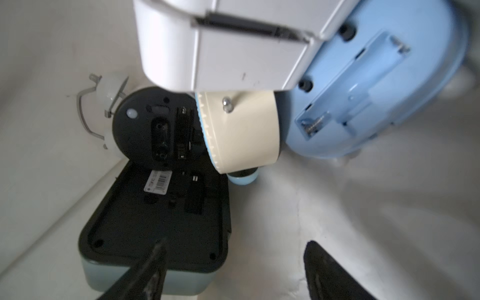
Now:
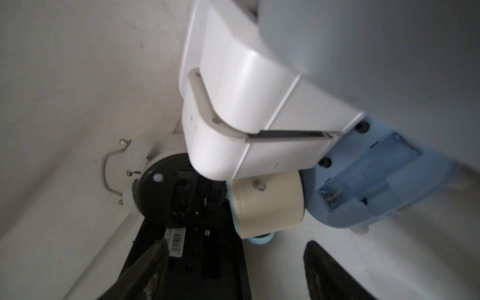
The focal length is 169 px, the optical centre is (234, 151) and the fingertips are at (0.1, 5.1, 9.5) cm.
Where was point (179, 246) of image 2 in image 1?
[164, 186]
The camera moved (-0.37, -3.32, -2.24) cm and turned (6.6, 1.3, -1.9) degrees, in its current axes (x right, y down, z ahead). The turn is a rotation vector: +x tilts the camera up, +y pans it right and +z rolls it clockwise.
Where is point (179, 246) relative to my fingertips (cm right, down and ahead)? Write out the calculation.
Same point in image 1: (164, 186)
Lens distortion: small, but non-square pixels can throw off triangulation
Depth ≈ 14.1 cm
Right of the camera ≈ -4.6 cm
Down from the camera ≈ 7.5 cm
Offset = (right, down, depth) − fingertips = (-4.6, 7.5, 14.1) − (0.1, 5.1, 9.5) = (-4.7, 2.4, 4.6) cm
Would closing now pinch that exact spot? no
